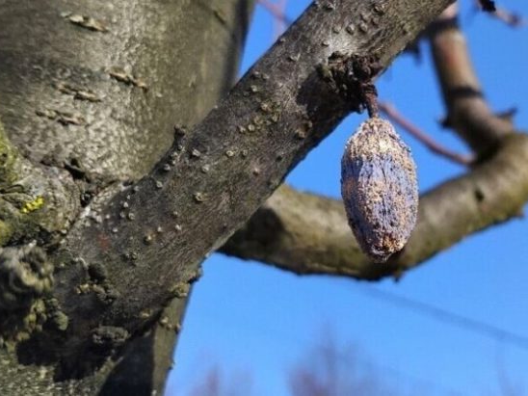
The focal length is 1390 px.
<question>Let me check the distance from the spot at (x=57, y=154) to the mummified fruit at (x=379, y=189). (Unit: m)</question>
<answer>0.103m.</answer>
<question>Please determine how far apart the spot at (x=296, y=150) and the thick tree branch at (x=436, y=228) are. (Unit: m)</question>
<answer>0.208m.</answer>
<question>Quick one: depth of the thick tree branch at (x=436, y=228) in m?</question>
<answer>0.550m.</answer>
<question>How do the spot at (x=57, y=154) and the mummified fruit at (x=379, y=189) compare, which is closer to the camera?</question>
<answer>The mummified fruit at (x=379, y=189).</answer>
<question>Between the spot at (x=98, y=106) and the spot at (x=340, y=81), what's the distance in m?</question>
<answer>0.088m.</answer>
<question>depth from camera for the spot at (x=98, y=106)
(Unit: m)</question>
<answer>0.393m.</answer>
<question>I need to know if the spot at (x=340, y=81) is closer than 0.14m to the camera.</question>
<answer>No.</answer>
